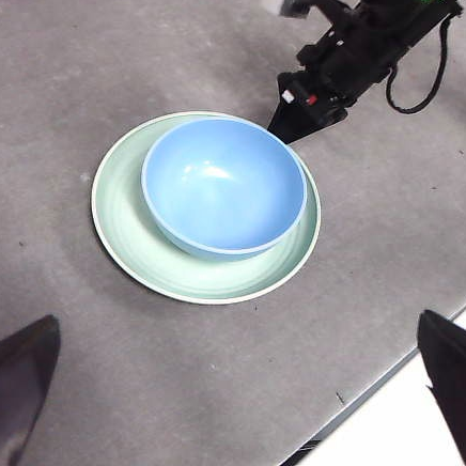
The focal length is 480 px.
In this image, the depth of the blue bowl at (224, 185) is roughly 46.0 cm.
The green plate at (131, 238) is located 30.0 cm from the end effector's fingertips.
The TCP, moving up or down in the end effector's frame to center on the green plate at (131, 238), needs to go 9.5 cm down.
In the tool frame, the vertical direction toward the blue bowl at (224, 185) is down.
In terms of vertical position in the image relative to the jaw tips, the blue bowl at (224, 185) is further up.
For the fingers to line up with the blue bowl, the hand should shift 1.6 cm to the left.
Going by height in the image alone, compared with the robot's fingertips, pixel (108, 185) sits higher.
